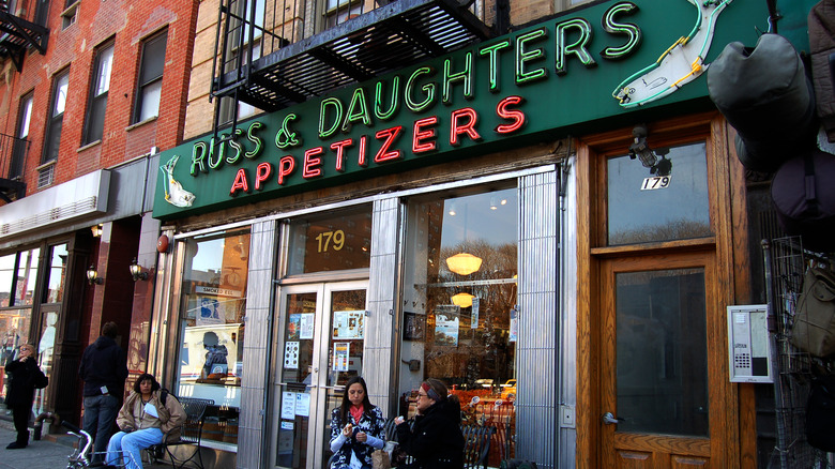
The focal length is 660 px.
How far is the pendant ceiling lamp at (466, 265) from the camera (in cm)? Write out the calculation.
Edges: (445, 261), (482, 261)
Actual size: about 40.4 cm
Apparent size = 482 - 445 = 37 px
Distance = focal length * actual size / apparent size = 660 * 40.4 / 37 = 720.6 cm
